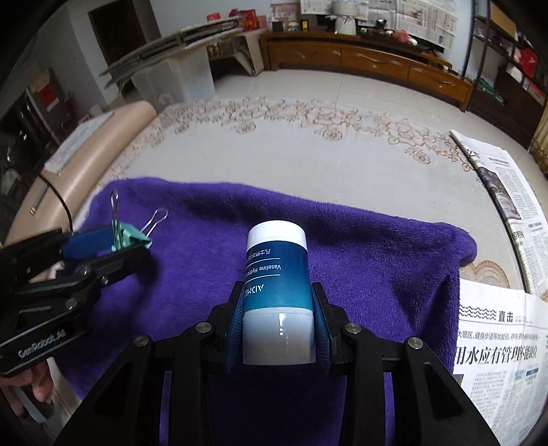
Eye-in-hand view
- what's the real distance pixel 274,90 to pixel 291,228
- Somewhere around 1.491 m.
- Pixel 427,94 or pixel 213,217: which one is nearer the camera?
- Pixel 213,217, by the look of it.
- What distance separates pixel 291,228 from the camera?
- Looks like 0.118 m.
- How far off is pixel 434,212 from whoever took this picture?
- The depth is 0.159 m.
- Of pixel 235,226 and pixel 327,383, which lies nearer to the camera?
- Pixel 327,383 is in front.
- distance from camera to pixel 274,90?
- 1.224 m.
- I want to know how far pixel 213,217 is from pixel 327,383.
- ~0.145 m
